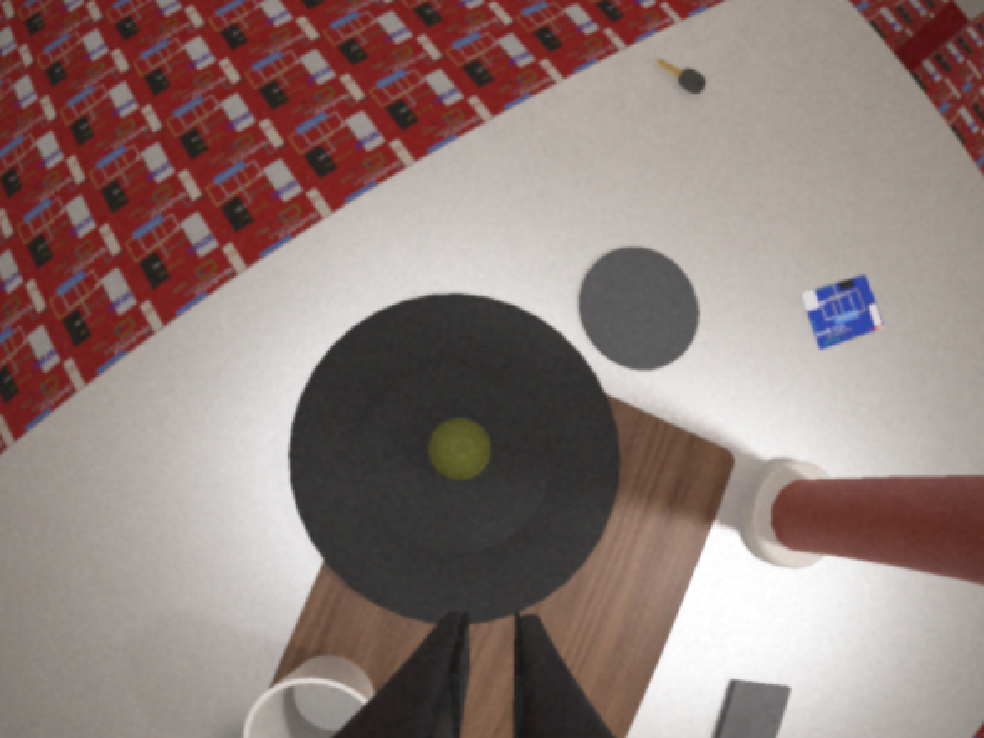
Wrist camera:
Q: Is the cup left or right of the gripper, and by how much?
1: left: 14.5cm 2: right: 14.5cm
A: 1
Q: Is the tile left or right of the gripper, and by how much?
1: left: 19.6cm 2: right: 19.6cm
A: 2
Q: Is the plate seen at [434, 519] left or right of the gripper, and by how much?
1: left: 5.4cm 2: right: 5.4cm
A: 1
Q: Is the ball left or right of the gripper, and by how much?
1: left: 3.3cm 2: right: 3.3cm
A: 1
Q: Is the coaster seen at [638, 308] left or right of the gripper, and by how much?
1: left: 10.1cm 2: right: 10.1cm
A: 2
